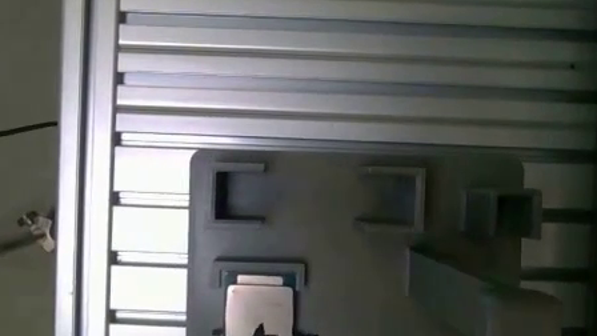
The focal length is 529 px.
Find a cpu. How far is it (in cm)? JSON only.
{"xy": [258, 313], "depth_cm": 33.0}
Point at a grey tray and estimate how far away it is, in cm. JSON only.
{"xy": [350, 257], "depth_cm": 34.3}
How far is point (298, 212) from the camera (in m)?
0.343
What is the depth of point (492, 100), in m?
0.344
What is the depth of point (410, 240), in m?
0.342
